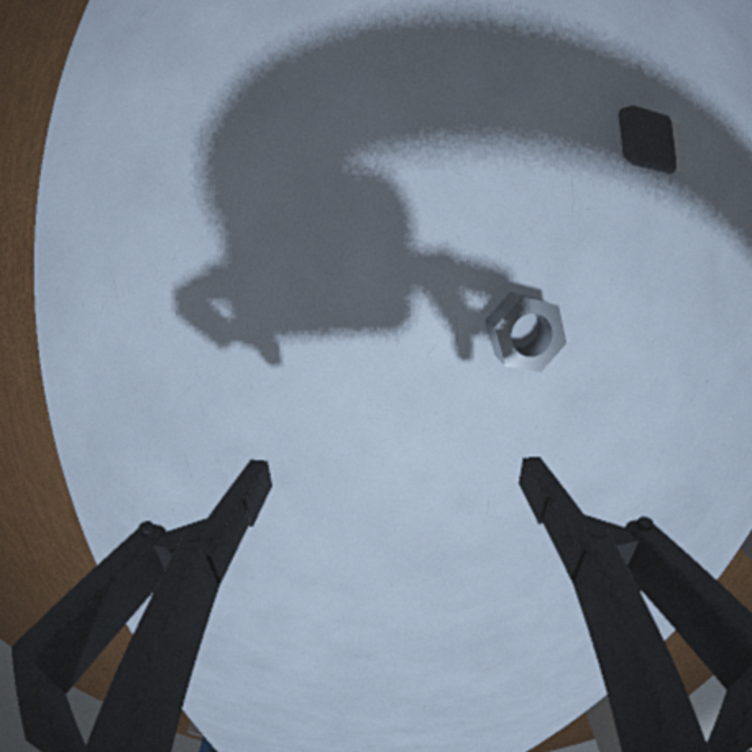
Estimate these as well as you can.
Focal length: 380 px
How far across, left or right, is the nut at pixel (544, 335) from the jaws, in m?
right 0.07 m
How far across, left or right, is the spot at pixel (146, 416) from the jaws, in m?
left 0.14 m
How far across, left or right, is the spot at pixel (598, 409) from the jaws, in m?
right 0.12 m
